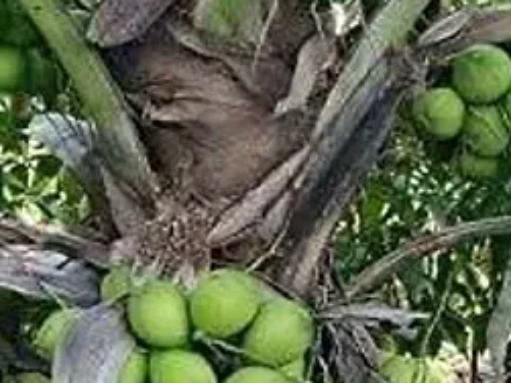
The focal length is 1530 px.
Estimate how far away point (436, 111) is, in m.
1.934
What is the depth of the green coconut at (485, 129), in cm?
193.6
